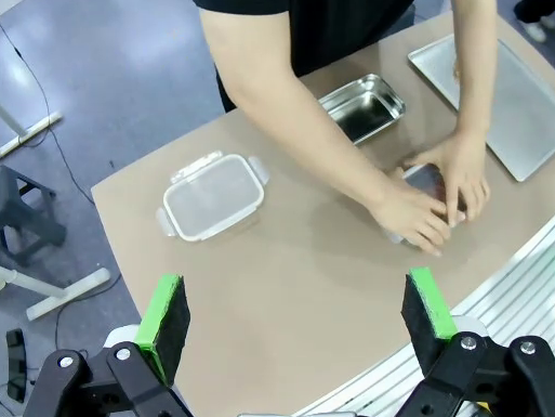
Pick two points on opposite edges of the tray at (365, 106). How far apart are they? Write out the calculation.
Actual span ~ 12.2 cm
Opposite edges: (350, 83), (379, 131)
Span in pixels = sqrt((379 - 350)**2 + (131 - 83)**2) = 56 px
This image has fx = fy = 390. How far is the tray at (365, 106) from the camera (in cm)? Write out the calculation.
Distance from the camera = focal length * actual span / span in pixels = 390 * 12.2 / 56 = 85.0 cm
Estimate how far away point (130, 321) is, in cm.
149.4
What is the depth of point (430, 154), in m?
0.715
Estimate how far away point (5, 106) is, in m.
2.011
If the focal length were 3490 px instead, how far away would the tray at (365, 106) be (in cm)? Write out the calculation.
Distance from the camera = focal length * actual span / span in pixels = 3490 * 12.2 / 56 = 760.3 cm
